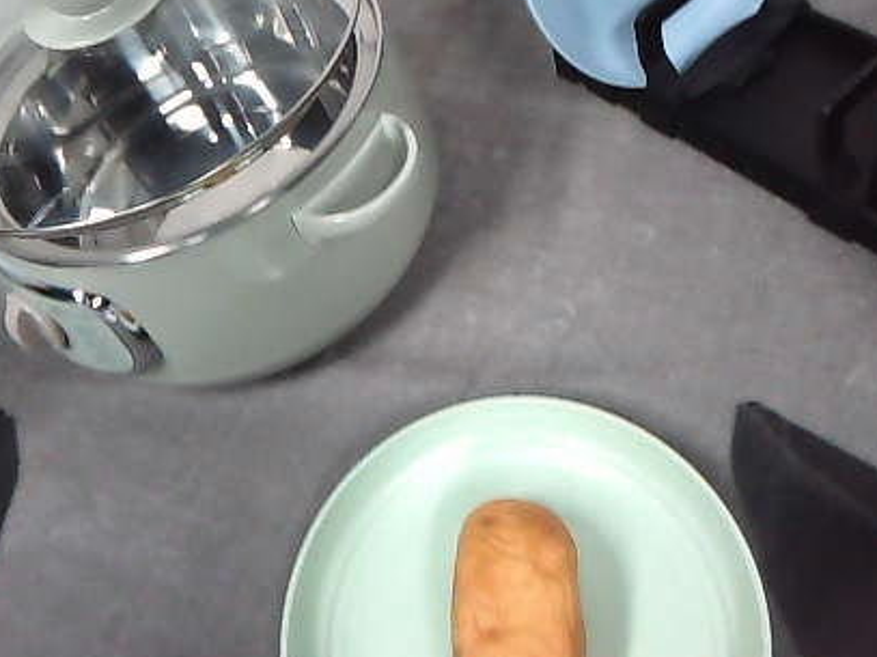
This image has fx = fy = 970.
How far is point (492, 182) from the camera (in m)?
0.58
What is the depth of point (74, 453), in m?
0.54
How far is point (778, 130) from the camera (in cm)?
53.7
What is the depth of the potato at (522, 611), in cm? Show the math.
Actual size ≈ 4.9 cm
Edges: (453, 611), (580, 611)
Size in the image = 580 − 453 = 127 px
Distance = focal length × actual size ÷ size in the image = 970 × 4.9 ÷ 127 = 37.4 cm
